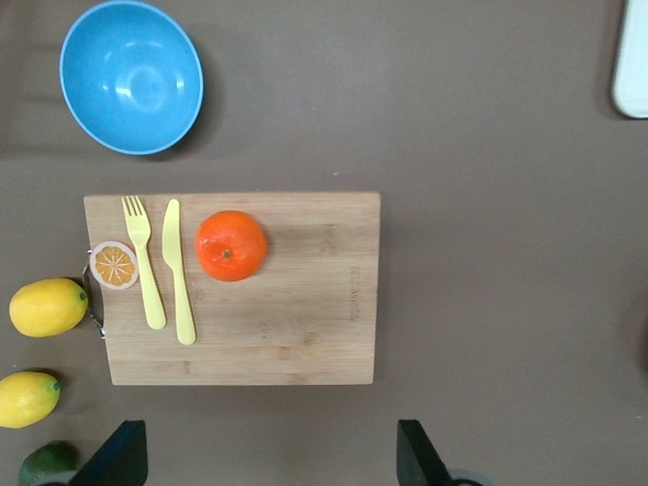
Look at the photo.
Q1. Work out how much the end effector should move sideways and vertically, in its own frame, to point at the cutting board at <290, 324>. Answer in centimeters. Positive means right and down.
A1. -0.2, 3.6

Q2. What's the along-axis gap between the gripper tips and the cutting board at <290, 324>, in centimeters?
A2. 34.6

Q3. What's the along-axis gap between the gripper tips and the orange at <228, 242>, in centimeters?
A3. 27.4

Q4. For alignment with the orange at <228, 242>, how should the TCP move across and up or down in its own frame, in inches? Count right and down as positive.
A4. -2.4, -2.6

